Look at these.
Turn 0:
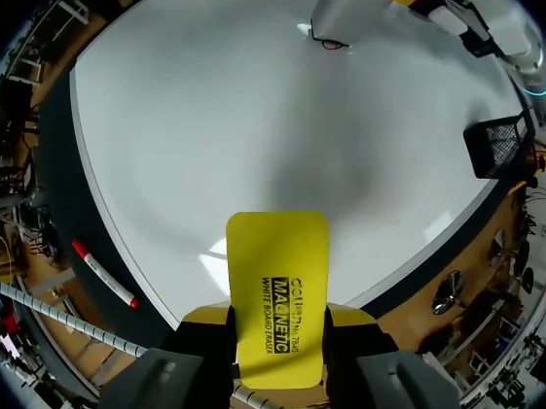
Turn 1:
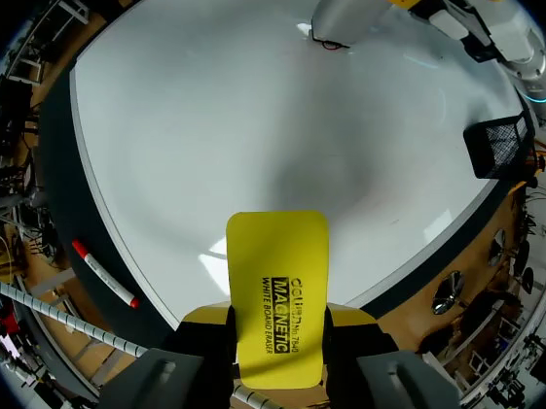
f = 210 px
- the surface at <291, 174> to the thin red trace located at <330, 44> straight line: 16 cm
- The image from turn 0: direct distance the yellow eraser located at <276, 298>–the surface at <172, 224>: 15 cm
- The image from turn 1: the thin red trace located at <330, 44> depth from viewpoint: 17 cm
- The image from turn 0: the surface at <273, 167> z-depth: 19 cm
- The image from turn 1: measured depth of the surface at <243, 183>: 19 cm
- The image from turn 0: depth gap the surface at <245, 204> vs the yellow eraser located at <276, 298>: 10 cm
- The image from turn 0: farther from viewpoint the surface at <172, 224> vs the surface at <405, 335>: The surface at <405, 335>
